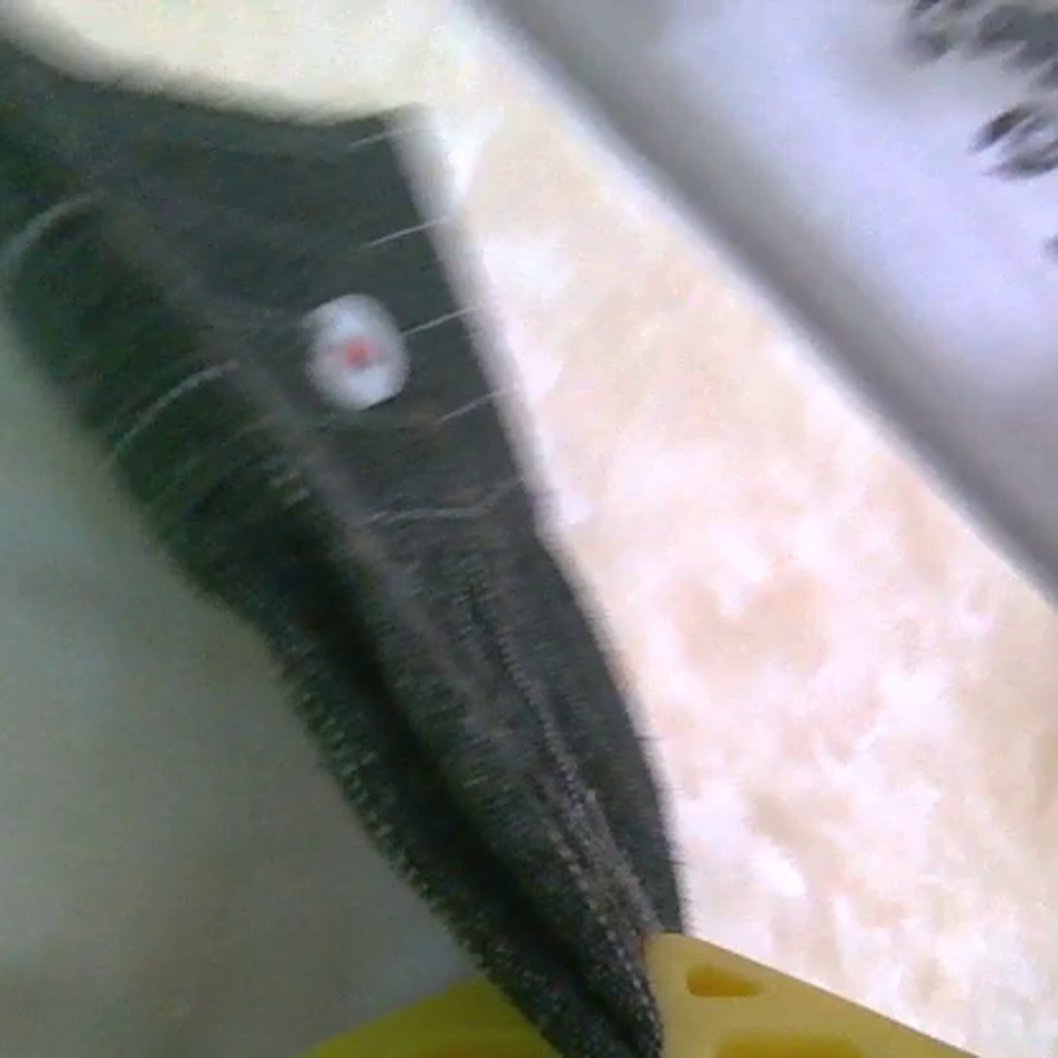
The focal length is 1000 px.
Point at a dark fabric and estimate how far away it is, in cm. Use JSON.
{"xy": [156, 240], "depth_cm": 11.1}
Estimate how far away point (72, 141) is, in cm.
10.7
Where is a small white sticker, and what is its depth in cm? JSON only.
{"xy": [354, 342], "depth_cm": 12.8}
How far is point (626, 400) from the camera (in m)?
0.161
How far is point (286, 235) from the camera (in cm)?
12.3
